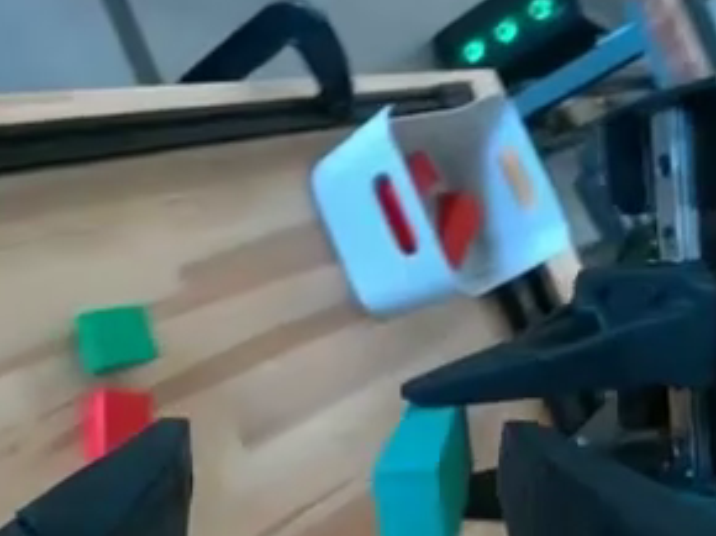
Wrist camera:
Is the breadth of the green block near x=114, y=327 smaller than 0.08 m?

Yes.

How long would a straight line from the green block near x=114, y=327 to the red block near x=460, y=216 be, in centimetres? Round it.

Somewhere around 34 cm.

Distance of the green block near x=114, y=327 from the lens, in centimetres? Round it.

Approximately 40 cm.

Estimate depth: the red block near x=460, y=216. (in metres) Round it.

0.65 m.

